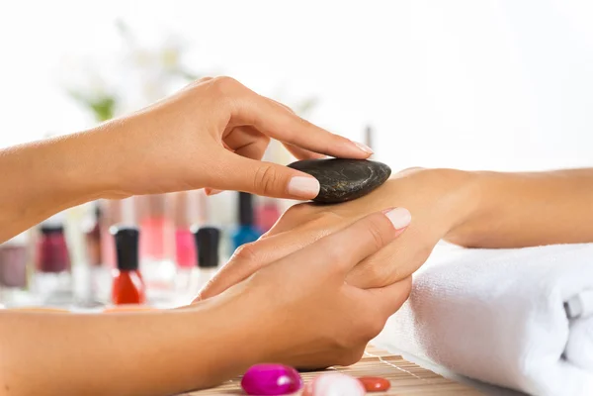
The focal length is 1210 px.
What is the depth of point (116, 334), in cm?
62.9
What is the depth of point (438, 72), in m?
1.298
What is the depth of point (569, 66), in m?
0.983
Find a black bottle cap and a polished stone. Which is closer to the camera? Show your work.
Black bottle cap: pixel (127, 247), depth ≈ 103.9 cm
Polished stone: pixel (344, 177), depth ≈ 71.6 cm
Comparison: 71.6 < 103.9
Answer: polished stone
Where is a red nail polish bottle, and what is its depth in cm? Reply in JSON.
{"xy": [127, 268], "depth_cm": 104.5}
